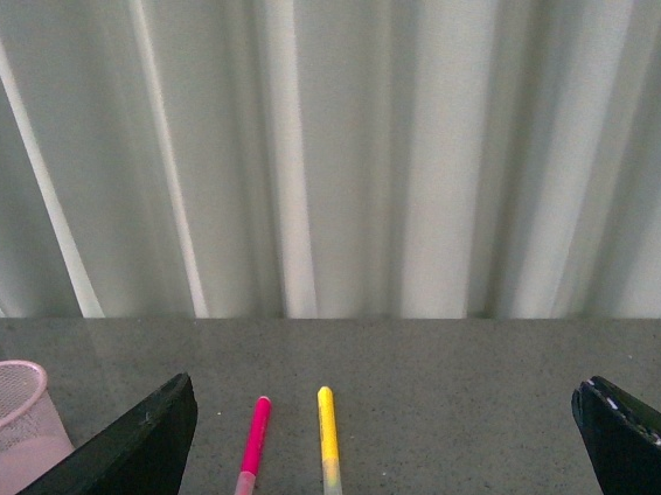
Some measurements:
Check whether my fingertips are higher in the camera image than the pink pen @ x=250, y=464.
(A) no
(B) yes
B
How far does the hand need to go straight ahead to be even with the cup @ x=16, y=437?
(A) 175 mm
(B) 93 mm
A
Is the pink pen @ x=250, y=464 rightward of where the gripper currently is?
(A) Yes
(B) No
B
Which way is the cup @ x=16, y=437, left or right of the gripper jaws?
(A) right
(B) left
B
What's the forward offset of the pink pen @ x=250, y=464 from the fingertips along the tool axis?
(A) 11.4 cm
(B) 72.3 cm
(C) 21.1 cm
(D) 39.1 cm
C
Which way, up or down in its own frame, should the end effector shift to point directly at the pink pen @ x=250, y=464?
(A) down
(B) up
A
